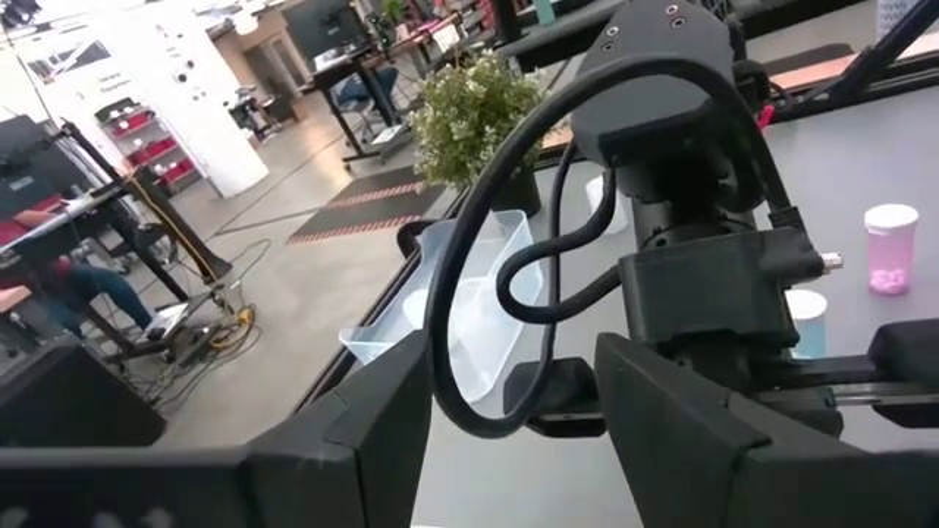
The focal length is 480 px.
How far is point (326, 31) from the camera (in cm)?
409.6
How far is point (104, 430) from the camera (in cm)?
210.0
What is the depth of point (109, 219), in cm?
287.6
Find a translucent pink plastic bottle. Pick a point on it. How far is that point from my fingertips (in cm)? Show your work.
Where the fingertips would meet: pixel (517, 351), depth ≈ 11.0 cm
Translucent pink plastic bottle: pixel (891, 219), depth ≈ 30.5 cm
Forward = object depth - fingertip depth = 30.5 - 11.0 = 19.5 cm
Right of the fingertips ≈ 26.1 cm
Down from the fingertips ≈ -5.1 cm
Straight-line distance = √(forward² + right² + down²) = √(19.5² + 26.1² + (-5.1)²) = 33.0 cm
